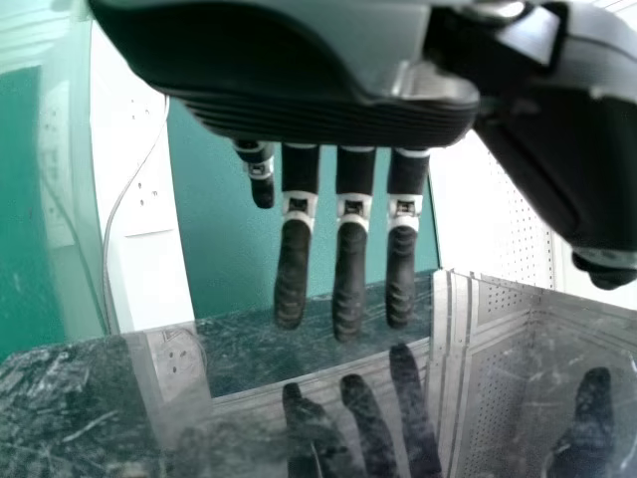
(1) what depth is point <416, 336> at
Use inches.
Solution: 7.4
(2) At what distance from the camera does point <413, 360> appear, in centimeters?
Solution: 15.9
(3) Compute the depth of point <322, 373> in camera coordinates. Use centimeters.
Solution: 15.6
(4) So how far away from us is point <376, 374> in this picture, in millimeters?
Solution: 150
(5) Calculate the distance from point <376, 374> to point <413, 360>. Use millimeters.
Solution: 19
